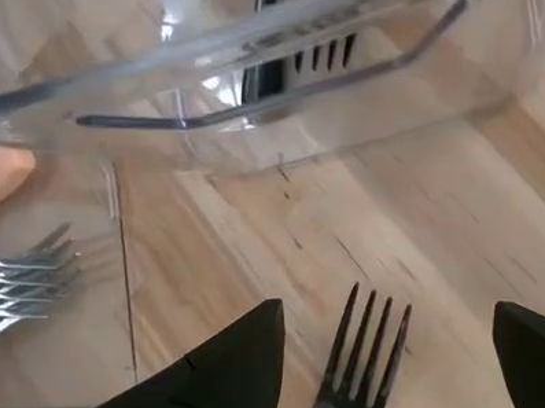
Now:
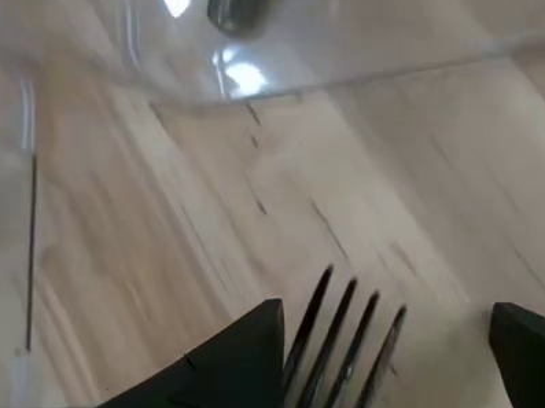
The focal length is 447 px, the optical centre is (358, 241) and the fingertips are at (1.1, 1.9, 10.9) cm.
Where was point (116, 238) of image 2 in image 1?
[189, 276]
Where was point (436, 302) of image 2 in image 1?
[433, 300]
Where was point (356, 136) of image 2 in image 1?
[361, 186]
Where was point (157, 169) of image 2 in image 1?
[215, 223]
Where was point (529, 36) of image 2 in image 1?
[477, 102]
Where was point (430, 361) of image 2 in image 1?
[434, 342]
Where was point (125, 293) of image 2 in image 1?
[201, 316]
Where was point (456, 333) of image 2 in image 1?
[450, 321]
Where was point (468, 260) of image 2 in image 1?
[452, 268]
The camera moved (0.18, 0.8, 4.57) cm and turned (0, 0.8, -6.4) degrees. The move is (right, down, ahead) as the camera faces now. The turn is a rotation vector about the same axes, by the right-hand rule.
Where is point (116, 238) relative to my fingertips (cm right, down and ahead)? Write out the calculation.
Match in image 1: (189, 276)
Lens distortion: small
Without the rotation = (189, 276) rotated by (0, -0.8, 6.4) degrees = (179, 257)
Parallax in x = 179 − 116 = 63 px
Pixels from centre = 179 − 358 = -179 px
Depth = (focal length × move right − pixels from centre × move ahead) / parallax = (447 × 0.18 − (-179) × 4.57) / 63 = (80.46 − (-818.03)) / 63 = 898.49 / 63 = 14.3 cm
Right of the camera = (x − centre x) × depth / focal length = (116 − 358) × 14.3 / 447 = -7.7 cm
Down from the camera = (y − centre y) × depth / focal length = (238 − 241) × 14.3 / 447 = -0.1 cm
From the fingertips = (right, down, depth) − fingertips = (-7.7, -0.1, 14.3) − (1.1, 1.9, 10.9) = (-8.8, -2.0, 3.4) cm
Between the fingers? no
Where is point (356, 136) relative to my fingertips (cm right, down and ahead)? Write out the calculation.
Match in image 1: (361, 186)
Lens distortion: small
Without the rotation = (361, 186) rotated by (0, -0.8, 6.4) degrees = (361, 186)
Parallax in y = 186 − 136 = 50 px
Pixels from centre = 186 − 241 = -55 px
Depth = (focal length × move down − pixels from centre × move ahead) / parallax = (447 × 0.8 − (-55) × 4.57) / 50 = (357.6 − (-251.35)) / 50 = 608.95 / 50 = 12.2 cm
Right of the camera = (x − centre x) × depth / focal length = (356 − 358) × 12.2 / 447 = -0.1 cm
Down from the camera = (y − centre y) × depth / focal length = (136 − 241) × 12.2 / 447 = -2.9 cm
From the fingertips = (right, down, depth) − fingertips = (-0.1, -2.9, 12.2) − (1.1, 1.9, 10.9) = (-1.2, -4.8, 1.3) cm
Between the fingers? no
